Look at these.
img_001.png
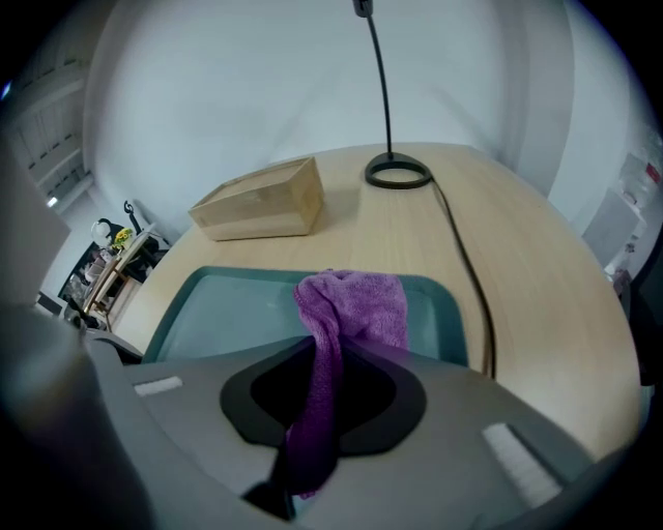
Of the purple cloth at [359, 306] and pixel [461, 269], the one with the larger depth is pixel [461, 269].
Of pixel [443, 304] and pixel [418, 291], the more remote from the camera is pixel [418, 291].
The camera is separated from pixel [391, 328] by 10 centimeters.
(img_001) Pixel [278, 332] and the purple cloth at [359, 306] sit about 8 centimeters from each other.
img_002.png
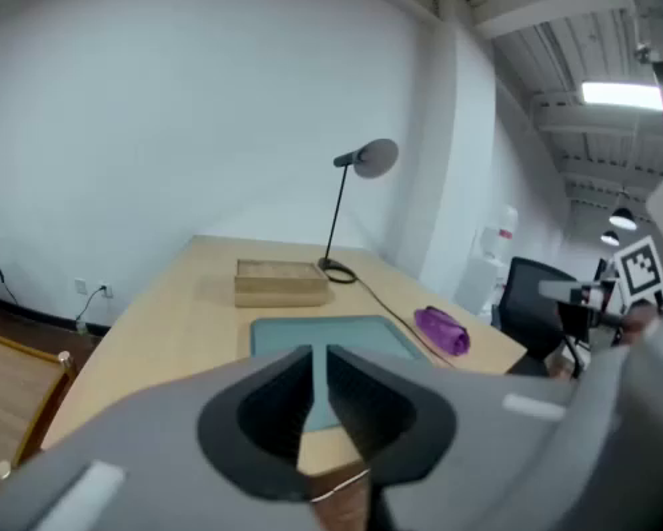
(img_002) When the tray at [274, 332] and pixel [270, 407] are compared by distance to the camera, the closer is pixel [270, 407].
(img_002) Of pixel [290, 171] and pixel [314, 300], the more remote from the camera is pixel [290, 171].
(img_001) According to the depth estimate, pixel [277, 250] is 21 centimeters from the camera.
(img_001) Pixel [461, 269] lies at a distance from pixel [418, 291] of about 6 centimeters.
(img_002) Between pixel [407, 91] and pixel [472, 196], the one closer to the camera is pixel [407, 91].
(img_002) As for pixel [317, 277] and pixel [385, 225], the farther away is pixel [385, 225].
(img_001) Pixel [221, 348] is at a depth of 13 centimeters.
